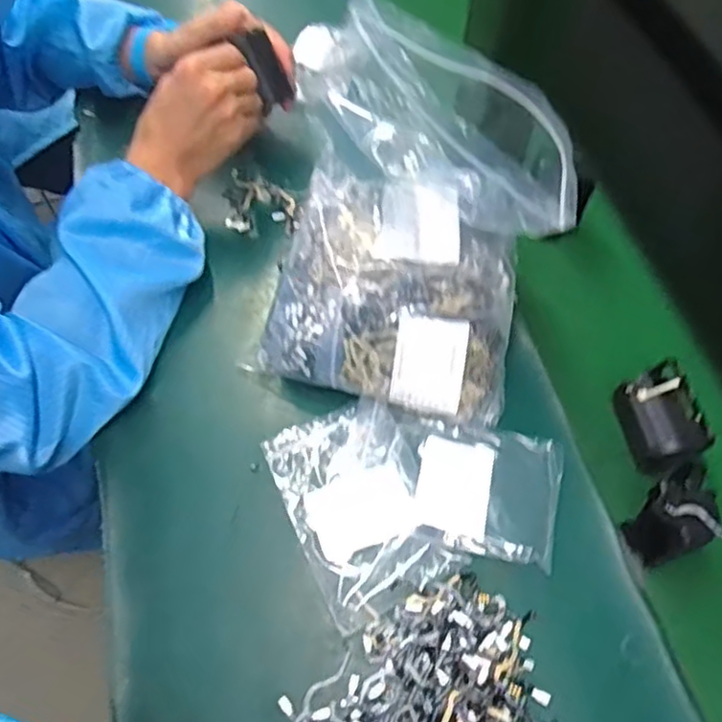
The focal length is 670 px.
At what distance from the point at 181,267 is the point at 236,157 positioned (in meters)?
0.162

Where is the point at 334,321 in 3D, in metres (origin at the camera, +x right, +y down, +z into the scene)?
(-0.018, -0.028, 0.472)

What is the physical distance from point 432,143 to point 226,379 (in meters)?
0.239

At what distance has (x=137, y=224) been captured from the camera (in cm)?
51.9

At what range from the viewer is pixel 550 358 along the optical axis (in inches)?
21.38

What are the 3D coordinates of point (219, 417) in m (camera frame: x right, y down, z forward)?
(-0.107, 0.043, 0.510)

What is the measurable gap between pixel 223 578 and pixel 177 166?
0.324 metres

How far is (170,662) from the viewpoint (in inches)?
16.84

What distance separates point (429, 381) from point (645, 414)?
157 millimetres

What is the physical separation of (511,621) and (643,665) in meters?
0.082

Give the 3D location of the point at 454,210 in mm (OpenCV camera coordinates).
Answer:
(61, -99, 444)

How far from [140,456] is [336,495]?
151 mm

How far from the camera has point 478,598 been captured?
43.5 cm

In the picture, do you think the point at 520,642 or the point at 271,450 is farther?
the point at 271,450

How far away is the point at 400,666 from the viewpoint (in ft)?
1.315

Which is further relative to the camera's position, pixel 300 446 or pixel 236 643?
pixel 300 446

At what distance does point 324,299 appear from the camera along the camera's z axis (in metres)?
0.476

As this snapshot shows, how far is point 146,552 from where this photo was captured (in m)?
0.467

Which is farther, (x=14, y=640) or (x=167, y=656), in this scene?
(x=14, y=640)

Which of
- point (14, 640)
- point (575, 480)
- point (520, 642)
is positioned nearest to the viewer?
point (520, 642)

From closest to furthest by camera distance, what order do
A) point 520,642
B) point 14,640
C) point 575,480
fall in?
point 520,642, point 575,480, point 14,640

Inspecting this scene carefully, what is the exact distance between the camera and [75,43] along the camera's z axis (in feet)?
2.237

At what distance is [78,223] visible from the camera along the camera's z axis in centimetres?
50.3
